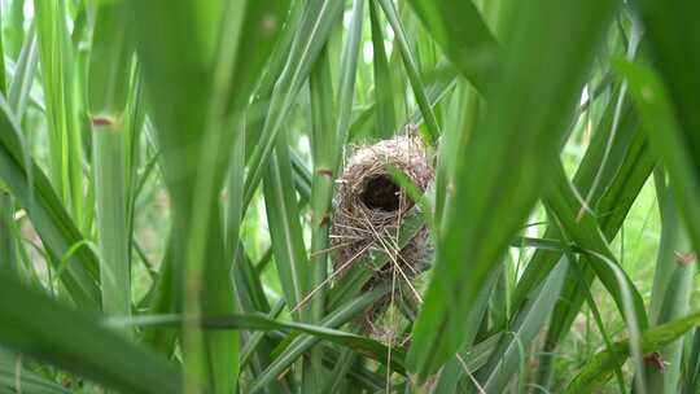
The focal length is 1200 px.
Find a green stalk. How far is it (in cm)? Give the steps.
Pixel: (322, 184)
Edge pixels: (316, 386), (327, 47)
Size in the image = √((327 − 316)² + (386 − 47)²) = 339 px
Real size ≈ 29.0 cm
Depth = focal length × real size / size in the image = 1200 × 29.0 / 339 = 102.7 cm
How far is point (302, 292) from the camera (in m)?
0.996
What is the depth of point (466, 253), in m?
0.628
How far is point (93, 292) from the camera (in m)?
0.888
